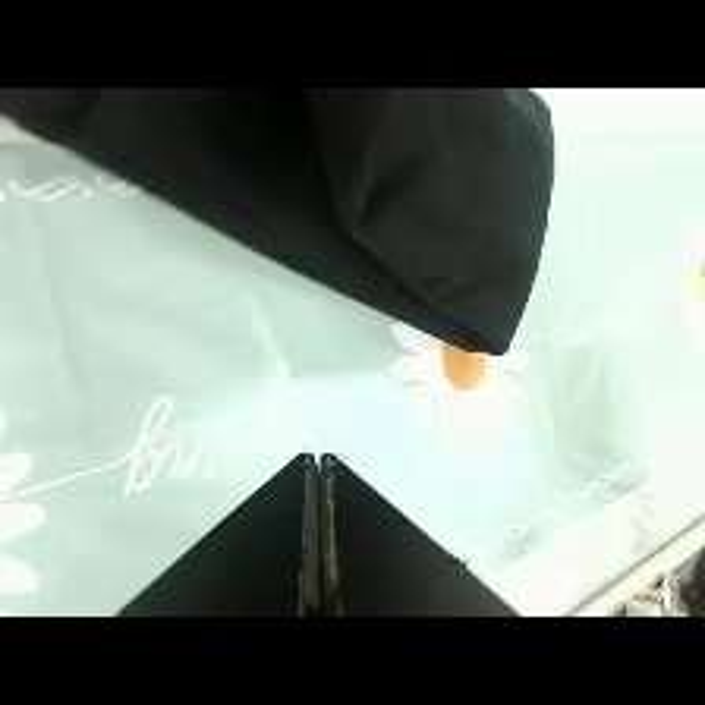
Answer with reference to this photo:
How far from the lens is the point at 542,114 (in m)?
0.456

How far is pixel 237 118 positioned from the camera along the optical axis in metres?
0.355

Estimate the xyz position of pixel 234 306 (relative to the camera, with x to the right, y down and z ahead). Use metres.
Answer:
(-0.044, -0.027, 0.351)

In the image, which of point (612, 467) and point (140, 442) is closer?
point (140, 442)

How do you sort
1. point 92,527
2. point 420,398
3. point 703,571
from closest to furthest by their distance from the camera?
point 92,527 → point 420,398 → point 703,571

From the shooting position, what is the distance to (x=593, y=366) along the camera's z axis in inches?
20.89

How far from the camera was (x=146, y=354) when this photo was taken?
323 mm

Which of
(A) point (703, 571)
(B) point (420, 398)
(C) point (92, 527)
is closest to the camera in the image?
(C) point (92, 527)

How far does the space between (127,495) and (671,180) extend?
502mm

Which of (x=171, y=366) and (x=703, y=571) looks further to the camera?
(x=703, y=571)

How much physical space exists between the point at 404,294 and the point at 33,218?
0.199 metres

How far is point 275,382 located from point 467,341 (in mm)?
135

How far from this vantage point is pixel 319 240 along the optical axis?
0.382 metres

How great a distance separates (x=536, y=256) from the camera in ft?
1.480

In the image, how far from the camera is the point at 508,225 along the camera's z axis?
16.84 inches

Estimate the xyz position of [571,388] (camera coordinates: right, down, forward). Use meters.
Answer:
(0.165, 0.016, 0.514)

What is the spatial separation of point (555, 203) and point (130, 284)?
0.312m

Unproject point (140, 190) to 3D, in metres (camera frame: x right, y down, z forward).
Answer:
(-0.081, -0.075, 0.324)

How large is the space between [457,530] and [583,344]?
172 mm

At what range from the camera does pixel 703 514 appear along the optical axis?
0.624 metres

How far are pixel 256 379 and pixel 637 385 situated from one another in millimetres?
337

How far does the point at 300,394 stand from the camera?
37.3cm
